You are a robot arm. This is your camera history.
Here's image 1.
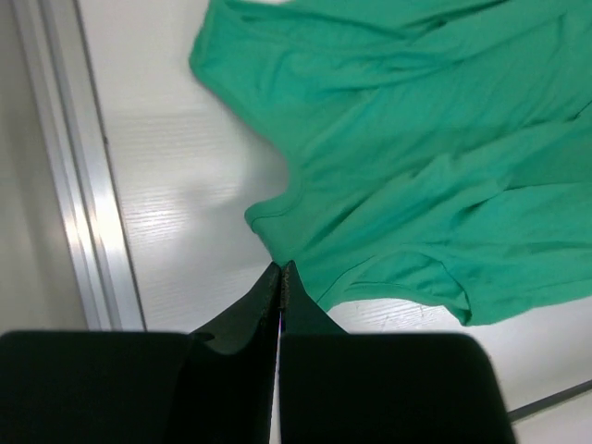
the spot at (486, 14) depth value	42 cm
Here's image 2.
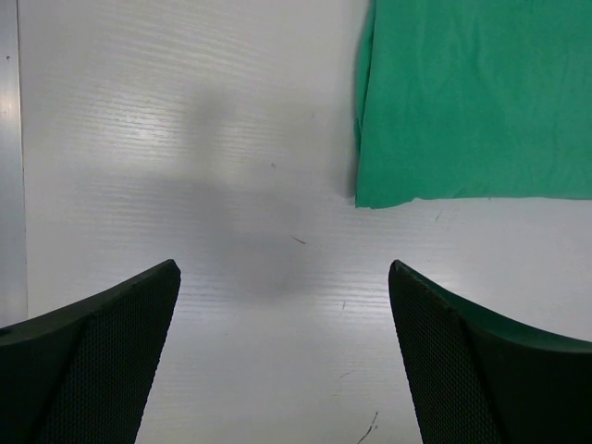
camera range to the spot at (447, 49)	24 cm
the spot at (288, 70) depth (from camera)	24 cm
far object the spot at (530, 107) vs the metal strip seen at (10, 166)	the spot at (530, 107)
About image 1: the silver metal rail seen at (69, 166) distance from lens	33 cm
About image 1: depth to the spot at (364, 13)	39 cm
